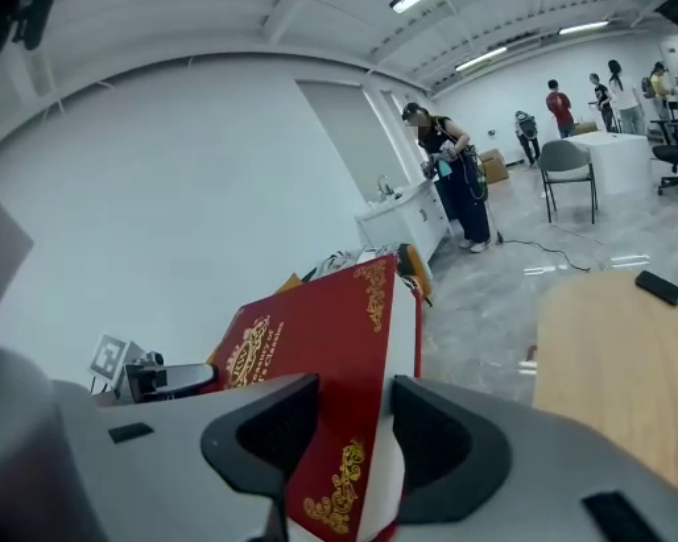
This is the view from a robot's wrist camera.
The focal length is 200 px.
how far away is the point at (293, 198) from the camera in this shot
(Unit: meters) 1.51 m
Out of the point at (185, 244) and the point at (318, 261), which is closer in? the point at (185, 244)
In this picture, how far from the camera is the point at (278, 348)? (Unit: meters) 0.14 m
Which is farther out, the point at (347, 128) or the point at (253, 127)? the point at (347, 128)
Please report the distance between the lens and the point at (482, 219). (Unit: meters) 1.55 m
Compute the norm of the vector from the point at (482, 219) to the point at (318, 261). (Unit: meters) 1.53 m
